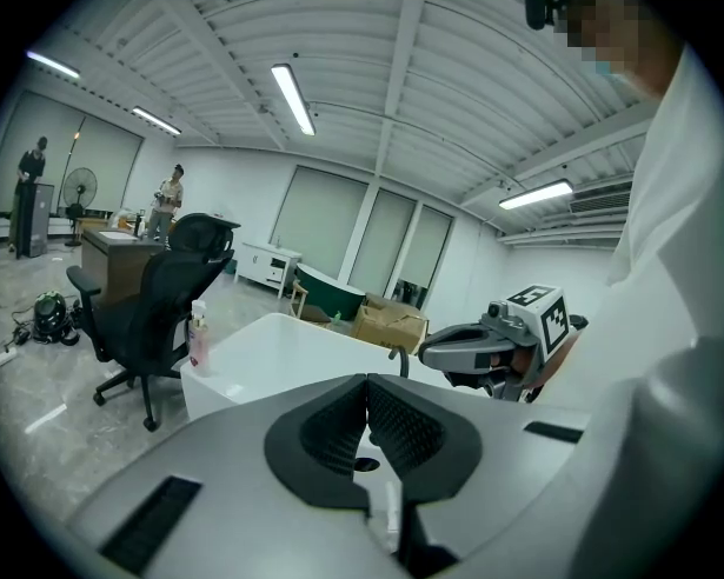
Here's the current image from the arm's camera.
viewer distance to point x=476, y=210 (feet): 10
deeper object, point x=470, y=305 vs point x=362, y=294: point x=470, y=305
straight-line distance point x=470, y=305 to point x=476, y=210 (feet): 6
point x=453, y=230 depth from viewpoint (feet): 11
